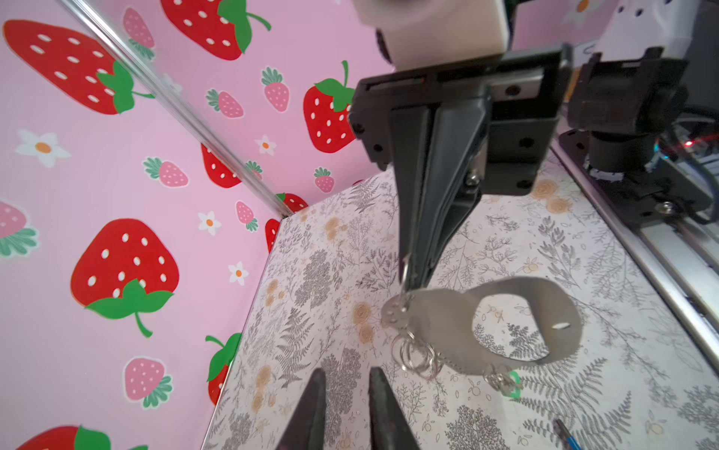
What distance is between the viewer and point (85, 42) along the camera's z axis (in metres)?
0.546

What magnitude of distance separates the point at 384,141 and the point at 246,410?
0.538m

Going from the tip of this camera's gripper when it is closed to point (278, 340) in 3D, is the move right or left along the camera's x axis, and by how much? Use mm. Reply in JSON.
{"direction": "left", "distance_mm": 151}

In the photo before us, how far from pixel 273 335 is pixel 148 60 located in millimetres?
687

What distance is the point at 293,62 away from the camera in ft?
1.888

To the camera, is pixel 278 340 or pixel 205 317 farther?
pixel 205 317

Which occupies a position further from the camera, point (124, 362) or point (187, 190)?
point (187, 190)

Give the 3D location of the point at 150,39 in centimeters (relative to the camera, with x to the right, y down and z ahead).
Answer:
(-45.5, -42.5, 57.8)

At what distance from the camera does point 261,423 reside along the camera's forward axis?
0.446 m

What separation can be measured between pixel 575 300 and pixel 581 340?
0.150 feet

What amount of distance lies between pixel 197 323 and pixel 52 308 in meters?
0.233

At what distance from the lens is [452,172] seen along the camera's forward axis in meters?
0.110

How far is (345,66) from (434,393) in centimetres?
61.4

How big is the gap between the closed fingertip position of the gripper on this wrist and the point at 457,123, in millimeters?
110

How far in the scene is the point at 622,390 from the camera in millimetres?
242

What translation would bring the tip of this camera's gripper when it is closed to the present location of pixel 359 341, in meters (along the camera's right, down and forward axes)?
(0.019, 0.117, 0.338)

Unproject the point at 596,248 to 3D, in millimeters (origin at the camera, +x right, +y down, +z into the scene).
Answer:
(316, 13, 319)

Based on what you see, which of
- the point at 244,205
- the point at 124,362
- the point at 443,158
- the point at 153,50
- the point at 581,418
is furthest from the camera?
the point at 244,205

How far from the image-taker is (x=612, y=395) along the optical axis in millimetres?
244

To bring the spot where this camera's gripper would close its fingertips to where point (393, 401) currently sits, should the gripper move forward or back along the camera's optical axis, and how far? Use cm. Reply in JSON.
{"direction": "back", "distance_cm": 1.8}

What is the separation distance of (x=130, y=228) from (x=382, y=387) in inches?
25.36

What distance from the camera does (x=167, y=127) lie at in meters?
0.651

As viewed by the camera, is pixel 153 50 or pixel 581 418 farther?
pixel 153 50

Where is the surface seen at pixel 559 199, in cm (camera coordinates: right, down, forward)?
(31.9, -5.2, 38.0)

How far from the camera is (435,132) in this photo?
0.114 meters

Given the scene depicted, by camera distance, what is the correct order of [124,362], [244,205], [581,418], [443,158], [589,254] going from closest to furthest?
[443,158] → [581,418] → [589,254] → [124,362] → [244,205]

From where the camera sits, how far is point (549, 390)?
270mm
